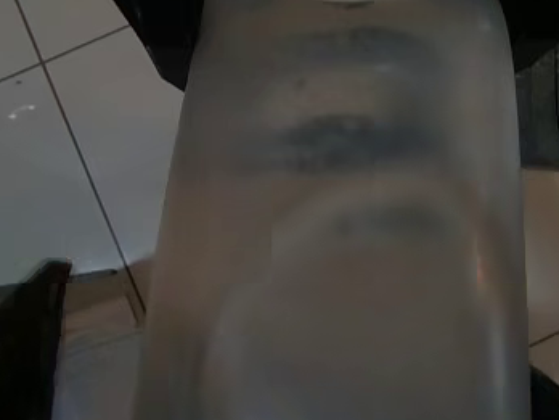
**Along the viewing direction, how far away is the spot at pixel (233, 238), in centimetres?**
7.3 cm.

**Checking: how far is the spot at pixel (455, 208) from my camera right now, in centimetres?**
7.2 cm.

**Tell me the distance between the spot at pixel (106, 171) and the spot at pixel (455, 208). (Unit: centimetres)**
75.9 cm.

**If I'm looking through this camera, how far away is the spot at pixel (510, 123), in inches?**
3.3 in.

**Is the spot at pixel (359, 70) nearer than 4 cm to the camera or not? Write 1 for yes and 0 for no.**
0

